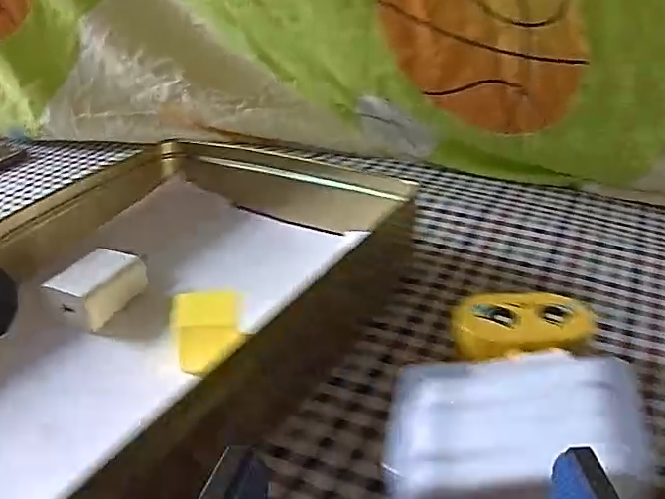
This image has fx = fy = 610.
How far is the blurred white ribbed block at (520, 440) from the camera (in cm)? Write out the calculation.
Real size: about 8.2 cm
Edges: (384, 454), (650, 428)
Apparent size = sqrt((650 - 384)^2 + (454 - 428)^2) = 267 px
Distance from the camera = focal length * real size / apparent size = 610 * 8.2 / 267 = 18.7 cm
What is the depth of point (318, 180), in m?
0.369
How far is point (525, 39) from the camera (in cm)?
39.7
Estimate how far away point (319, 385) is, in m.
0.269
